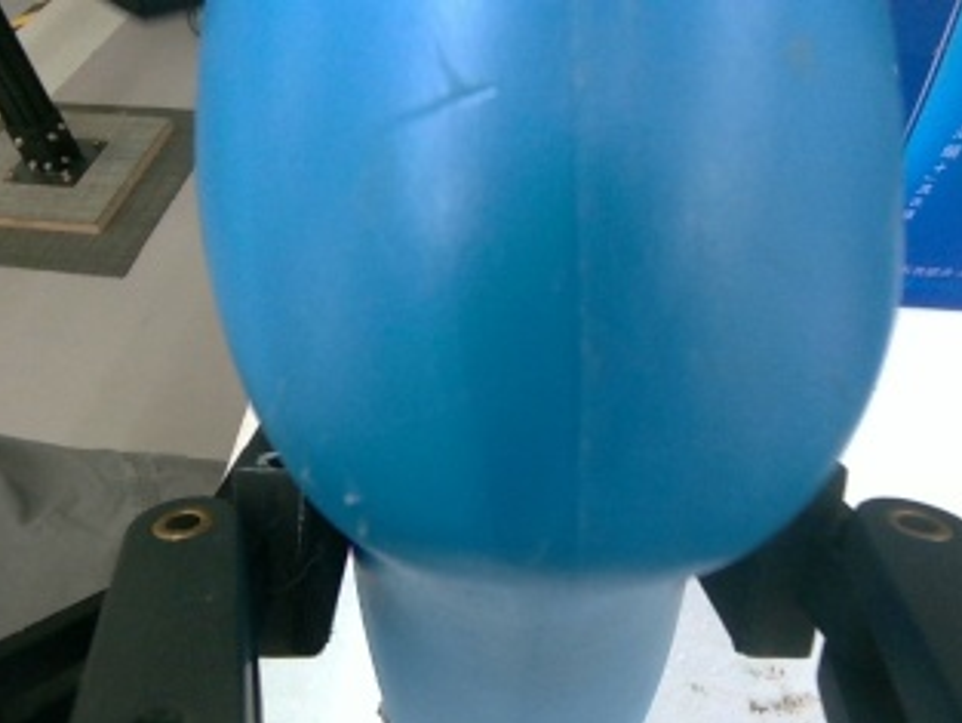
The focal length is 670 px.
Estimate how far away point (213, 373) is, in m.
1.210
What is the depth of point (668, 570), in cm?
6.0
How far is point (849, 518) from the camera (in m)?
0.072
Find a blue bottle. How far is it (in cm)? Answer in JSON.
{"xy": [551, 198], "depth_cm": 4.5}
